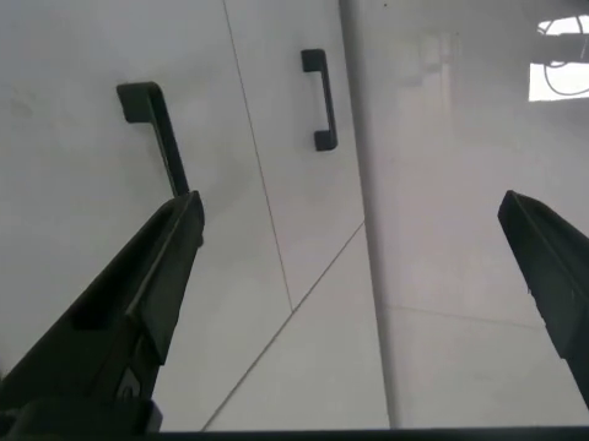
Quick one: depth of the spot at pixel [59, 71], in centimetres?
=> 20.6
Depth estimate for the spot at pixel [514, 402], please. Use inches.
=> 27.8
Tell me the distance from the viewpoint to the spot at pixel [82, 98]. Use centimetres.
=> 21.6
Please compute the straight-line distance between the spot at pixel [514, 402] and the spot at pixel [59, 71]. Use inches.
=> 32.6
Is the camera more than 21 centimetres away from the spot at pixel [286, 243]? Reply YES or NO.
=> YES.
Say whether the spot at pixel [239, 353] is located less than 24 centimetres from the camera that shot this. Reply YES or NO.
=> NO.
